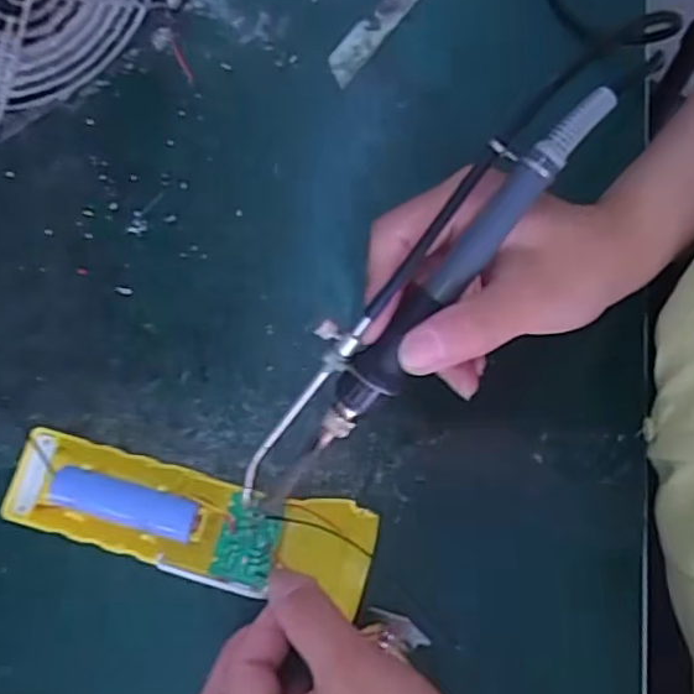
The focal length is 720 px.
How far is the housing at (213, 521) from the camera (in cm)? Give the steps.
Endpoints: (10, 479), (372, 564)
Actual size ≈ 16.2 cm
Apparent size = sqrt((372 - 10)^2 + (564 - 479)^2) = 372 px
Depth = focal length * actual size / apparent size = 720 * 16.2 / 372 = 31.4 cm
